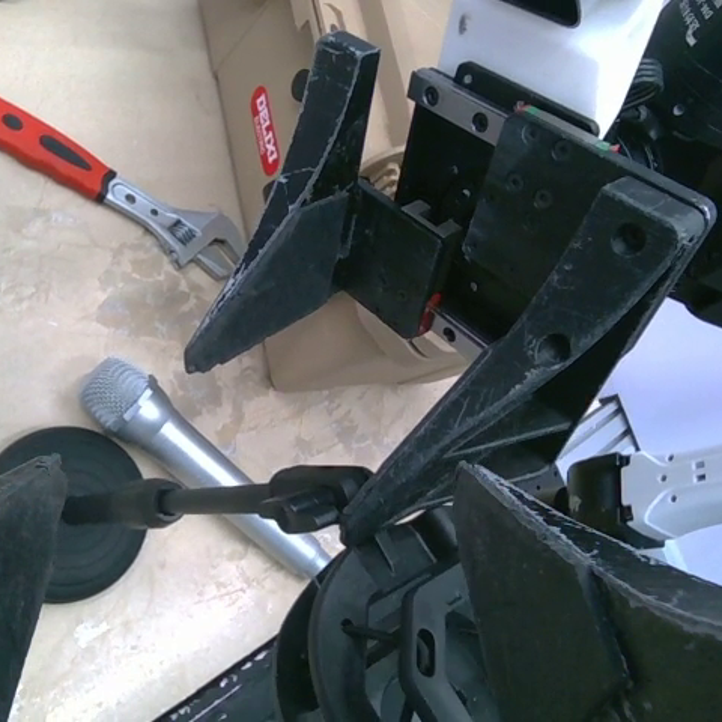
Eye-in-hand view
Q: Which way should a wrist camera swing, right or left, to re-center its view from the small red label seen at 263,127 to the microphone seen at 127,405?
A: left
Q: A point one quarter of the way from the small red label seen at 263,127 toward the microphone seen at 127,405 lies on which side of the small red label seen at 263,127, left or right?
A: left
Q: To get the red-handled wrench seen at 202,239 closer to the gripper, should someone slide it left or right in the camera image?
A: right
